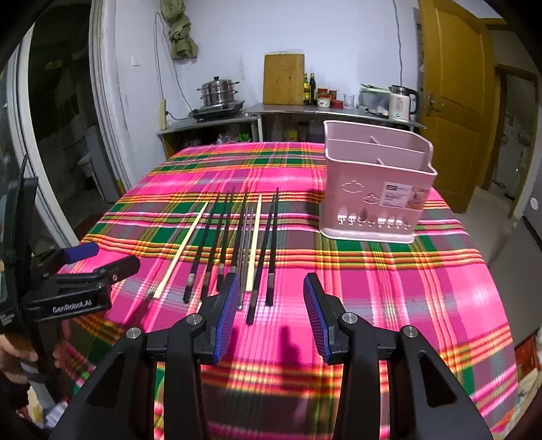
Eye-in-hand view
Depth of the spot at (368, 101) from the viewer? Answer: 119.2 cm
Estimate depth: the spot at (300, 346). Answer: 16.9 cm
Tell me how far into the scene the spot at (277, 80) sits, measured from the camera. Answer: 131.6 cm
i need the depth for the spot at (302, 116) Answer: 141.2 cm
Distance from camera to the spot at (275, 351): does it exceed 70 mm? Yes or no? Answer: Yes
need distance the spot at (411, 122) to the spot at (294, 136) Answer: 89.1 cm
